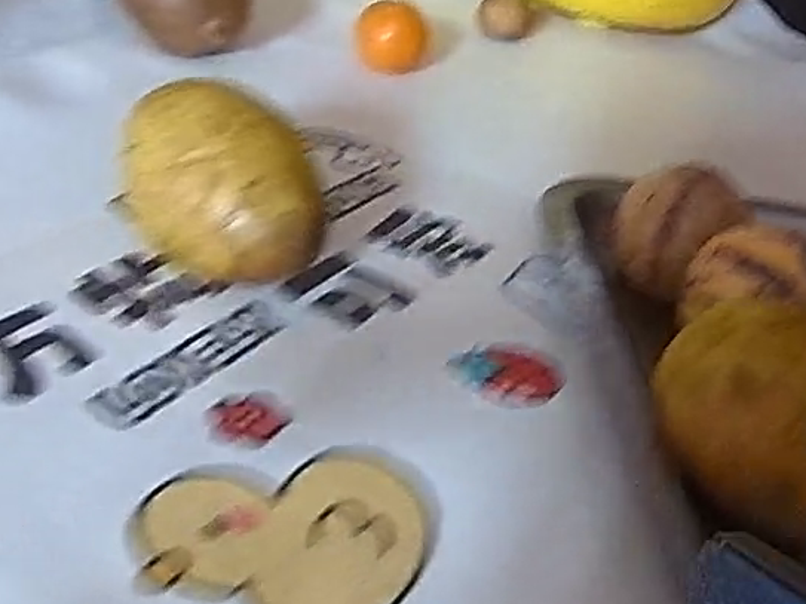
toward the tiny brown nut-like fruit @ x=505, y=17, the camera-relative depth direction for the loose yellow pear @ x=223, y=198: farther
From the small orange fruit @ x=394, y=34, the spot where the tiny brown nut-like fruit @ x=505, y=17 is lies, in the camera's frame, 61 mm to the right, 26 mm up and 69 mm forward.
The side of the image the tiny brown nut-like fruit @ x=505, y=17 must move toward to reach the loose yellow pear @ x=223, y=198 is the left.
the on-screen vertical direction for getting the tiny brown nut-like fruit @ x=505, y=17 to the loose yellow pear @ x=223, y=198 is down
